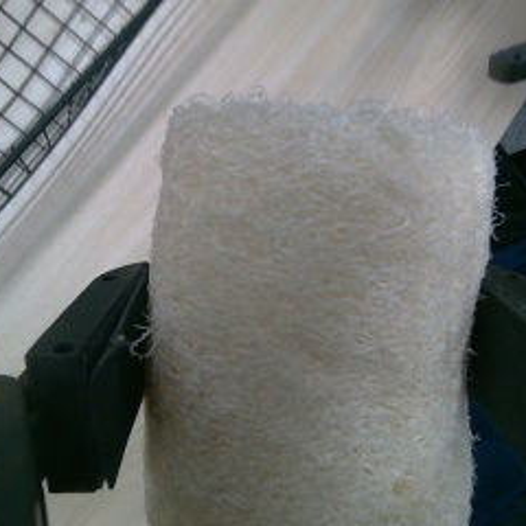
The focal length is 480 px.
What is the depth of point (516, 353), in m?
0.076
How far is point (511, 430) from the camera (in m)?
0.077
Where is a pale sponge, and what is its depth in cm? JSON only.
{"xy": [318, 318], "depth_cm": 7.2}
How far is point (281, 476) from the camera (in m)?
0.075
